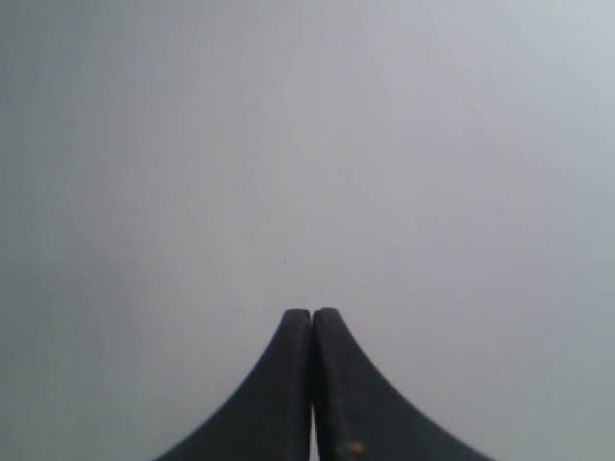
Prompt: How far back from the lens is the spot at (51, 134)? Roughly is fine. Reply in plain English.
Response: 382 mm or so.

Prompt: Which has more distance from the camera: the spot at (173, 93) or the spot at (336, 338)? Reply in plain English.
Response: The spot at (173, 93) is further.

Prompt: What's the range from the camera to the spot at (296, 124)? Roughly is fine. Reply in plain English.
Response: Estimated at 372 mm.

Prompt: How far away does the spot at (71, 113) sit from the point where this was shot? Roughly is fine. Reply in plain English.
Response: Somewhere near 383 mm.

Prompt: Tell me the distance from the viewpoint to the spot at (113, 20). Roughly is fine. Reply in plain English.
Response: Somewhere near 392 mm.

